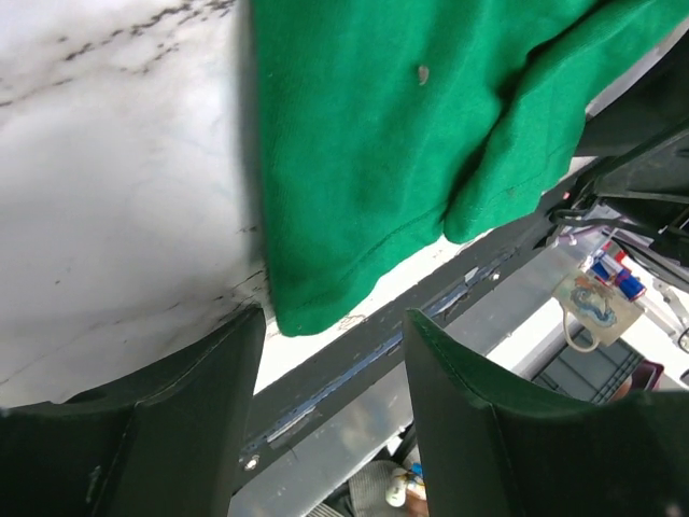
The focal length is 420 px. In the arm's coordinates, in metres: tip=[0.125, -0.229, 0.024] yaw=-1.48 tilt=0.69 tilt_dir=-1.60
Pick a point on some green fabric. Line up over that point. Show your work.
Green fabric: pixel (381, 161)
Going straight down, the gripper lands at: (318, 304)
Error right in the picture ≈ 0.027 m
Error up in the picture ≈ 0.051 m
Picture right, in the arm's axes = (cos(yaw), sin(yaw)) = (cos(-1.48), sin(-1.48)) = (0.091, -0.996)
Picture up, in the arm's axes = (-sin(yaw), cos(yaw)) = (0.996, 0.091)
Move = error right * picture right + error up * picture up = 0.027 * (0.091, -0.996) + 0.051 * (0.996, 0.091) = (0.053, -0.022) m
Goal = tip + move = (0.125, -0.229) + (0.053, -0.022) = (0.178, -0.251) m
Length of the move = sqrt(0.053^2 + (-0.022)^2) = 0.057 m
Lined up to begin with (within 0.02 m)? 0.057 >= 0.02, so no
